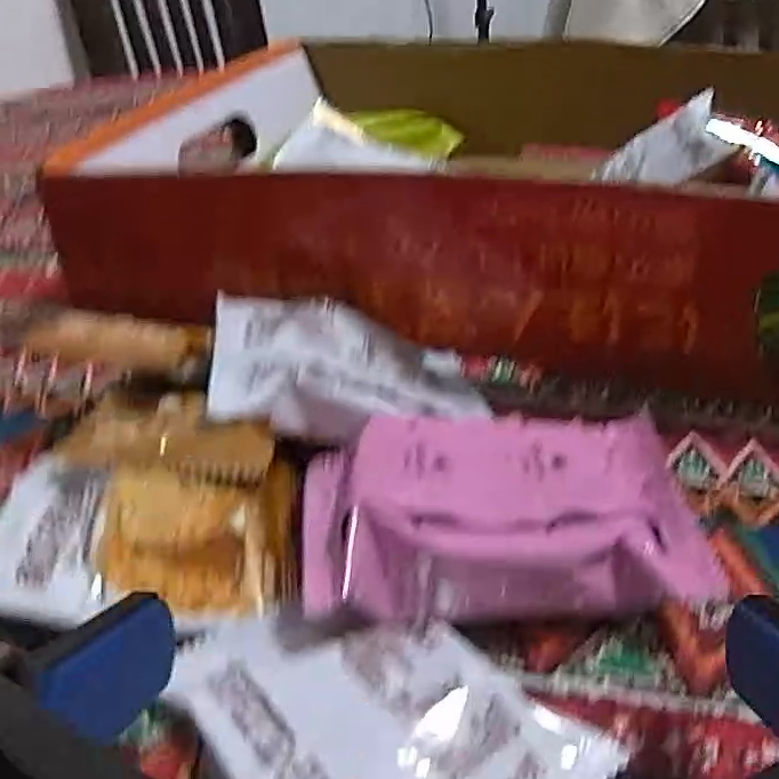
Q1. When the pink packet @ (473, 516) and the white packet @ (308, 367) are slid together sideways, which edge of the pink packet @ (473, 516) makes contact, left or right?
A1. left

Q2. Tearing strips off a print of this image starting at its top, which of the pink packet @ (473, 516) or the white packet @ (308, 367) is torn away first?
A2. the white packet

Q3. If rows were numbered upward starting from the bottom edge, which of the pink packet @ (473, 516) or the white packet @ (308, 367) would be in a higher-numbered row?
A3. the white packet

Q4. Suppose the white packet @ (308, 367) is centered in the frame; which way should the camera turn to center the pink packet @ (473, 516) instead, right or left?
A4. right

